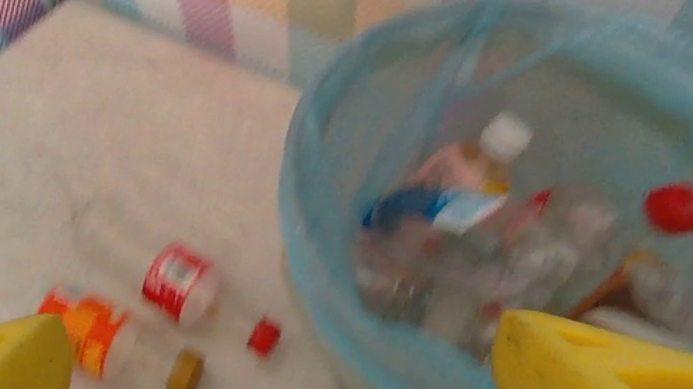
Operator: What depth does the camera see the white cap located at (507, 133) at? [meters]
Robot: 0.395
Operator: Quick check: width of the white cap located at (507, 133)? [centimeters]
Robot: 3.6
